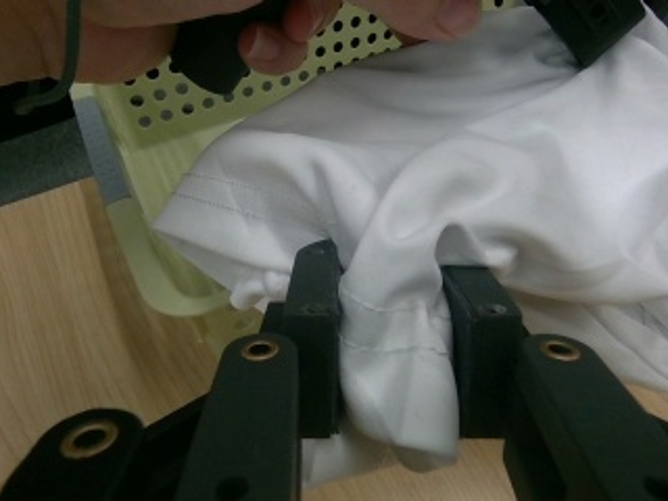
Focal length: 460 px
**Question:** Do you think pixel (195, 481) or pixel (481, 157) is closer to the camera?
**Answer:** pixel (195, 481)

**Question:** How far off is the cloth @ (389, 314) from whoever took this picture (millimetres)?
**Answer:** ~85 millimetres

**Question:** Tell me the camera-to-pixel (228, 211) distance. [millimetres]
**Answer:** ~113 millimetres

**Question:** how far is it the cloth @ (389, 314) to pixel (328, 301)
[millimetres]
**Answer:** ~14 millimetres

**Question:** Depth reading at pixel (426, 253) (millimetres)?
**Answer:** ~87 millimetres

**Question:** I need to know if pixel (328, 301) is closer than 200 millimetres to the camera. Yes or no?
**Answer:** yes

